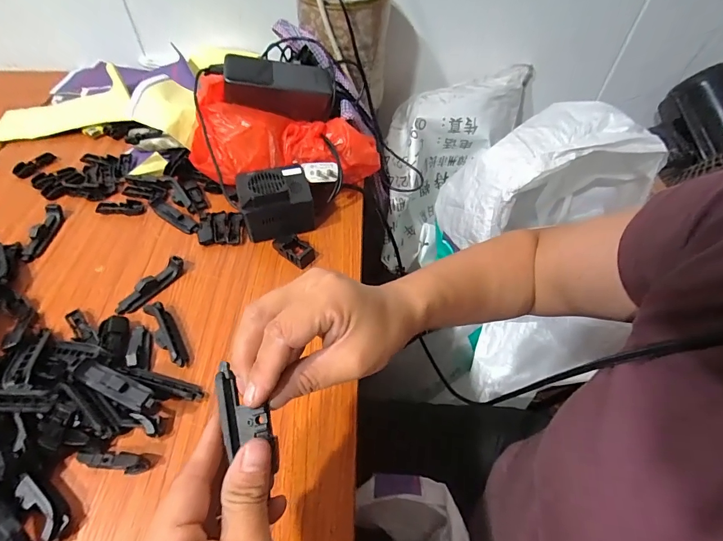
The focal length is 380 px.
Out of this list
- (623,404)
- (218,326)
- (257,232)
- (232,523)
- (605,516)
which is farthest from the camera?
(257,232)

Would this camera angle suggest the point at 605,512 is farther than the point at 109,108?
No

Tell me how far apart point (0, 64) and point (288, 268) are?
76.3cm

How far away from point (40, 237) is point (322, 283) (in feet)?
1.30

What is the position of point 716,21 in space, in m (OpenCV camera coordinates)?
(0.579, -0.407, 0.628)

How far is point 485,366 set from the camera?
63.4 cm

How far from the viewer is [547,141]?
45.0 centimetres

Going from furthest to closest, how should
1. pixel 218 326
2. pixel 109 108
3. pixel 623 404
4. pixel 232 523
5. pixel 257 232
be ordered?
pixel 109 108, pixel 257 232, pixel 218 326, pixel 623 404, pixel 232 523

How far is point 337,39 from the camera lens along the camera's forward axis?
0.51 metres

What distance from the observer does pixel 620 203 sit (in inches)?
24.61

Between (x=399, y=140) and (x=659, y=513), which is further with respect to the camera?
(x=399, y=140)

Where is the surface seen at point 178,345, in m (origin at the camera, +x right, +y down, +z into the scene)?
(-0.166, 0.068, 0.344)

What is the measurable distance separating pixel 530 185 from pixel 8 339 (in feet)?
1.74

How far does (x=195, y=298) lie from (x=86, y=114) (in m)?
0.40

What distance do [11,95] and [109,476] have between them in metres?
0.69

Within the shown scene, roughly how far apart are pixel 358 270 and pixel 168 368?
206 millimetres

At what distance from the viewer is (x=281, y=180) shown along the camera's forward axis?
1.341 ft

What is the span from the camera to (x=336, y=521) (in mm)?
269

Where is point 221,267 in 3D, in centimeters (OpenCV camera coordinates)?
(-15.3, -0.3, 41.5)

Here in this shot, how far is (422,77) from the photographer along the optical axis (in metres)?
0.68

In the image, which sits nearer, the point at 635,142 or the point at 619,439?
the point at 619,439

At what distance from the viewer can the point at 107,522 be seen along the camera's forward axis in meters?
0.26

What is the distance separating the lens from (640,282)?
0.24 metres
